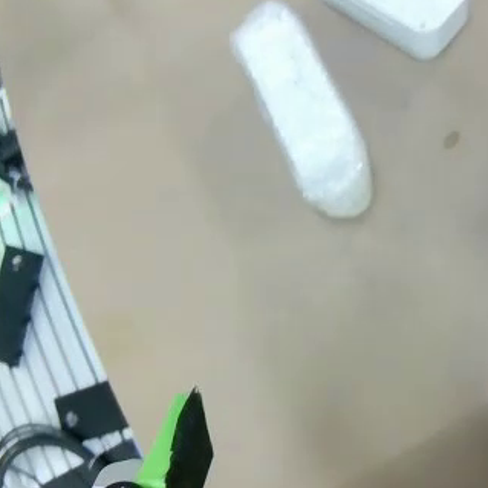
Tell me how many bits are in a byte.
There are eight bits in a byte.

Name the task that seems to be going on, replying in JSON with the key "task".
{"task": "possibly reaching for or sorting white objects on a flat surface"}

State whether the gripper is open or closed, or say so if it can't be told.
It can't be told for sure, because only one green and black fingertip is clearly in view.

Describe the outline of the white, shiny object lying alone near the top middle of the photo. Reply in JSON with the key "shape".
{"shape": "elongated with rounded ends"}

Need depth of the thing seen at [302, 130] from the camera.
14.9 in.

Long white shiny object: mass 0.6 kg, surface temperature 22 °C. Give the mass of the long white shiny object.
The long white shiny object has a mass of 0.6 kg.

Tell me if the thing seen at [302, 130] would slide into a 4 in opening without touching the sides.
Yes.

